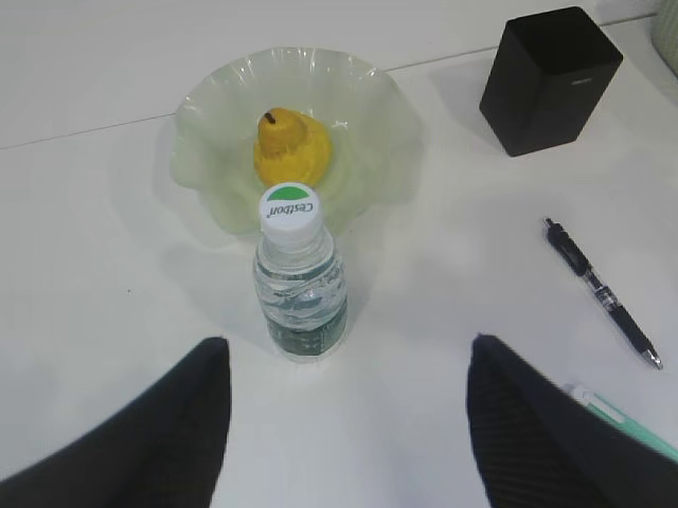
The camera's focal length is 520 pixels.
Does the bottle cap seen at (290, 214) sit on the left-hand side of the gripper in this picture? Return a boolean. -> True
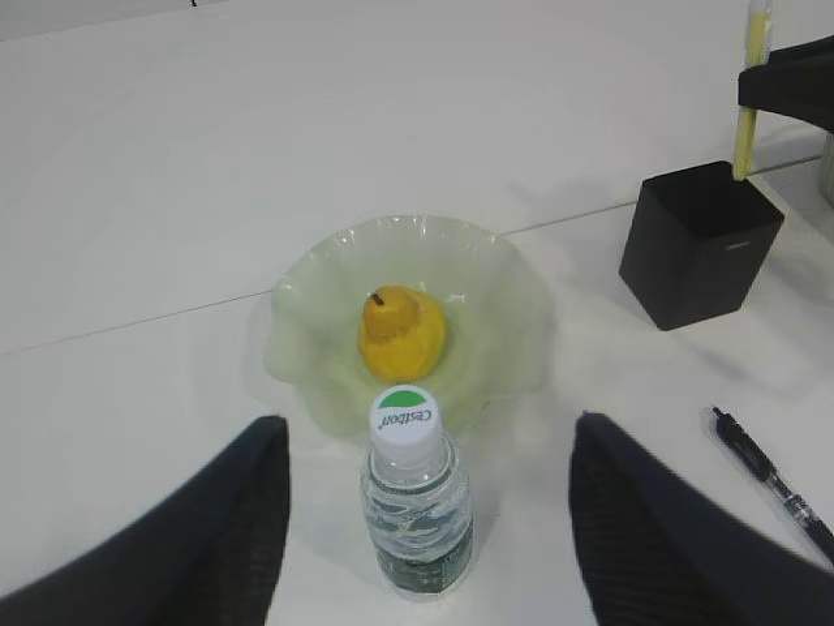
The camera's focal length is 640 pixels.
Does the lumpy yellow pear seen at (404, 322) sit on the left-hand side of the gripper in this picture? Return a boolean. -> True
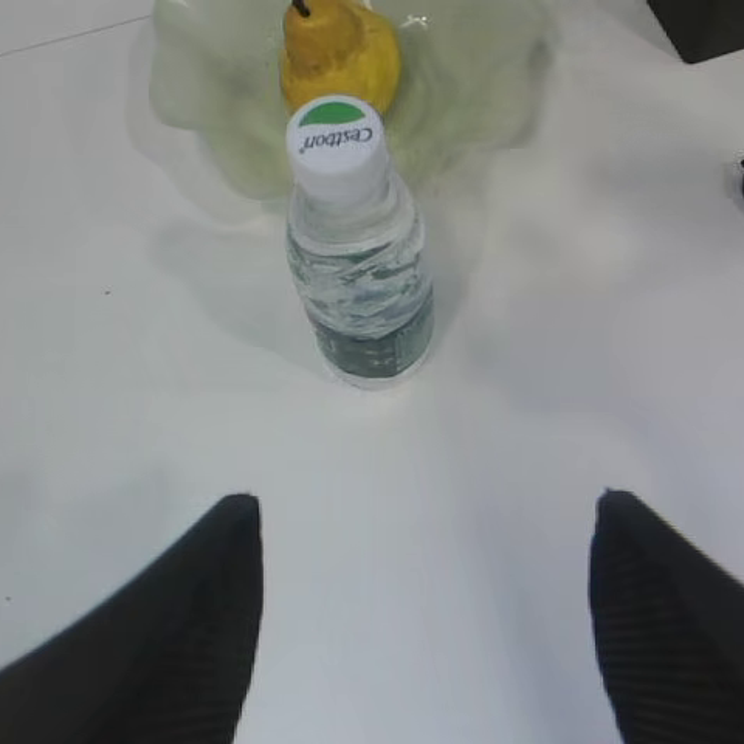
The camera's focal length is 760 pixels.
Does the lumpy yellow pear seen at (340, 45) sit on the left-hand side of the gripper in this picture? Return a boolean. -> True
